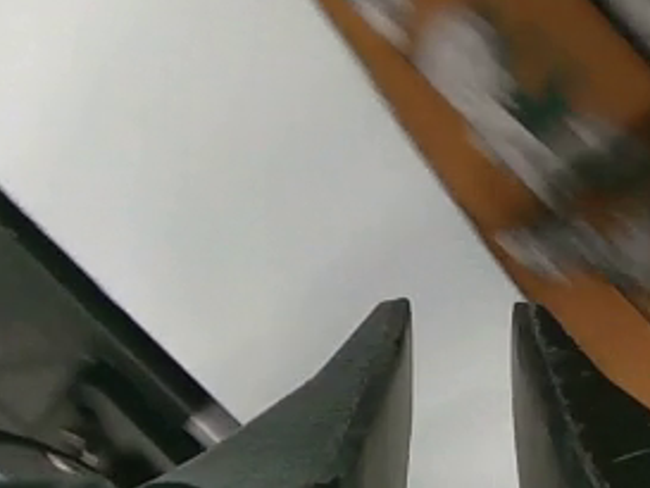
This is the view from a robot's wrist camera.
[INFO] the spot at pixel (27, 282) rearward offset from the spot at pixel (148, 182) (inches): 1.8
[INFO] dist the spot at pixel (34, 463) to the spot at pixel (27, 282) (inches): 3.3
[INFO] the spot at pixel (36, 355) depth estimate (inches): 12.9
